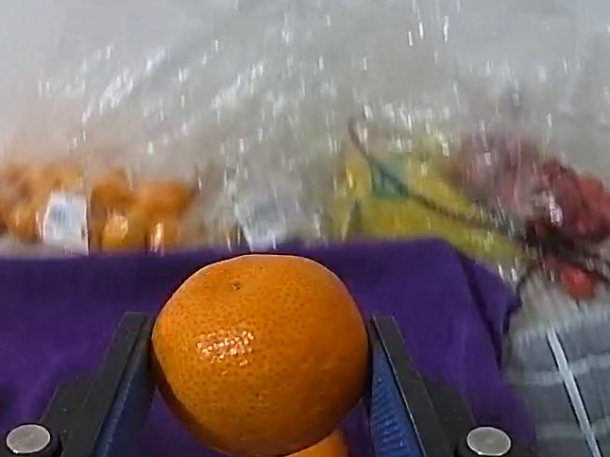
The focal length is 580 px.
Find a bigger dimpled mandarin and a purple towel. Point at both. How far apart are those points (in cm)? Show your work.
Bigger dimpled mandarin: pixel (258, 354), depth ~ 9.9 cm
Purple towel: pixel (22, 333), depth ~ 34.5 cm
Difference in the image plane ~ 16.7 cm
Depth difference = 34.5 - 9.9 = 24.6 cm
Total distance = sqrt(difference in the image plane**2 + depth difference**2) = sqrt(16.7**2 + 24.6**2) = 29.7 cm
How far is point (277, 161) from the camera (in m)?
0.39
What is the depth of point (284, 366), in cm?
9.9
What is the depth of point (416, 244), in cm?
32.9
